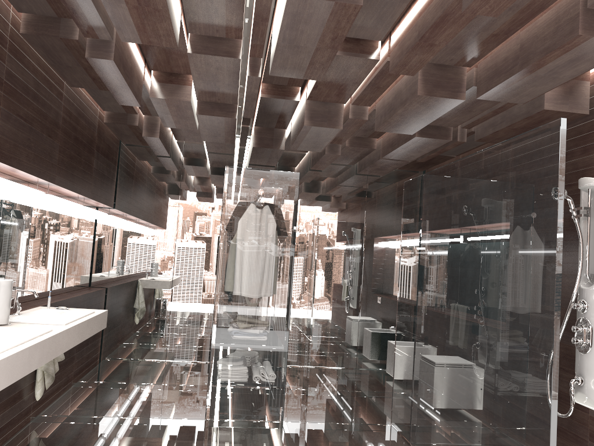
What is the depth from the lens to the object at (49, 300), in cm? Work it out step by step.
Edges: (50, 290), (48, 309)
Real size across the view ≈ 13.3 cm
Apparent size = √((50 − 48)² + (309 − 290)²) = 19 px
Focal length ≈ 510 px
Distance from the camera = focal length × real size / apparent size = 510 × 13.3 / 19 = 357.0 cm
